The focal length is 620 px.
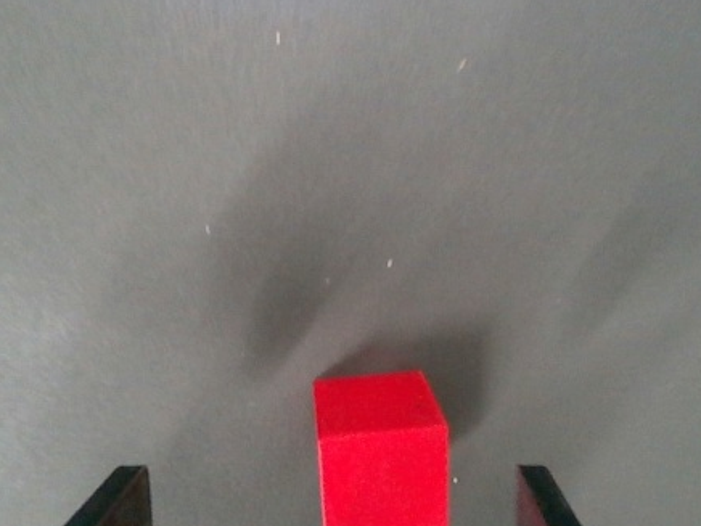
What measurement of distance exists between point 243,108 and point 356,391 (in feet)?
0.288

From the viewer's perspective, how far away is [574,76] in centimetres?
17.9

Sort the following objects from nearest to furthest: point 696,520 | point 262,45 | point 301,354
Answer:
point 262,45
point 301,354
point 696,520

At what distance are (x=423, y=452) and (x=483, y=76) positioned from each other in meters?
0.105

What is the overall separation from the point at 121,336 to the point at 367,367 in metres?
0.075

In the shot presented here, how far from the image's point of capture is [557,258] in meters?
0.193

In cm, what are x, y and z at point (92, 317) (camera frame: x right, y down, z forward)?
(-7.5, 1.6, 18.2)

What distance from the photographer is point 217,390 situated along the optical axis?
19.2 cm

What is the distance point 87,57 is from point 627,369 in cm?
19.0

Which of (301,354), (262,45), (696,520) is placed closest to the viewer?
(262,45)

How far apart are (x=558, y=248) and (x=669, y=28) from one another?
0.232 feet

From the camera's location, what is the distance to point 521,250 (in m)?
0.191

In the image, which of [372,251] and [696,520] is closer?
[372,251]

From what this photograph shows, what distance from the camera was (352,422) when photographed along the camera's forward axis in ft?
0.552

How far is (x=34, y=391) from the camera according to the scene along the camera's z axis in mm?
186

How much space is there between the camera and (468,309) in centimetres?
19.4

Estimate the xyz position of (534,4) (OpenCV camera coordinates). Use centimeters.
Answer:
(5.1, -7.2, 17.2)

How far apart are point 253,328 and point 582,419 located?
0.115 m

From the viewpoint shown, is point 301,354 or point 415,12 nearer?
point 415,12

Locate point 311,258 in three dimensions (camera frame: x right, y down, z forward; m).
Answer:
(-0.012, -0.001, 0.184)

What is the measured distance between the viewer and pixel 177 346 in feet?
0.614

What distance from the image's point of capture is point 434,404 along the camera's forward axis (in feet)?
0.573
